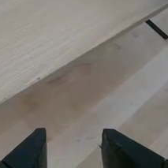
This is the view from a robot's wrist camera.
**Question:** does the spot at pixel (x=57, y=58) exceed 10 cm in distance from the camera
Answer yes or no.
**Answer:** Yes

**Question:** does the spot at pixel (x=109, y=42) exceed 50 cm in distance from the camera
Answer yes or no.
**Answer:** No

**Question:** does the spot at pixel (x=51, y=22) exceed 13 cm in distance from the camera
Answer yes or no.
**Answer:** Yes

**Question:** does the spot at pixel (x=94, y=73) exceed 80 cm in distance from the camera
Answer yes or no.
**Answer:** No

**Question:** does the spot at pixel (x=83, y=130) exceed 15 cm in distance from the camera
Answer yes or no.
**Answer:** Yes

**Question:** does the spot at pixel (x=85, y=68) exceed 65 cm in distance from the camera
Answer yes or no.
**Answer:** No

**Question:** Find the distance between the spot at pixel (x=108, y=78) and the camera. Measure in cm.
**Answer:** The spot at pixel (x=108, y=78) appears at a camera distance of 41.8 cm.

